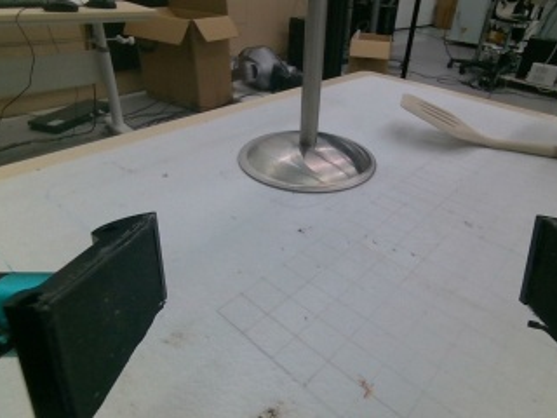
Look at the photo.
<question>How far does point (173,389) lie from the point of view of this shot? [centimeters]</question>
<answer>19</answer>
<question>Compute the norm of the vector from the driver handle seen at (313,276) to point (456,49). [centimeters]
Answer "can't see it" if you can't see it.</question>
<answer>can't see it</answer>
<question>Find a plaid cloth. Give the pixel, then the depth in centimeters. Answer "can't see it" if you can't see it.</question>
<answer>can't see it</answer>
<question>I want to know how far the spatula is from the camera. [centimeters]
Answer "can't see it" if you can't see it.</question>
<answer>45</answer>
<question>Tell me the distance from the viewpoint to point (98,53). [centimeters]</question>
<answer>172</answer>
